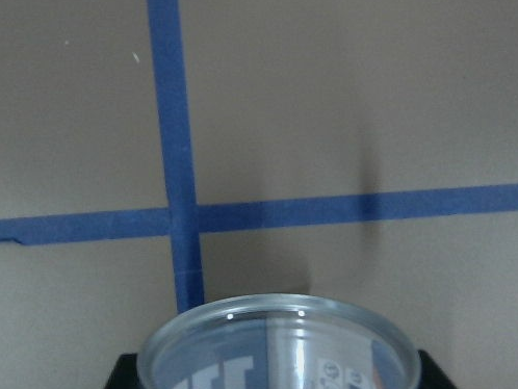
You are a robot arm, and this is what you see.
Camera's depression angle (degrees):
79 degrees
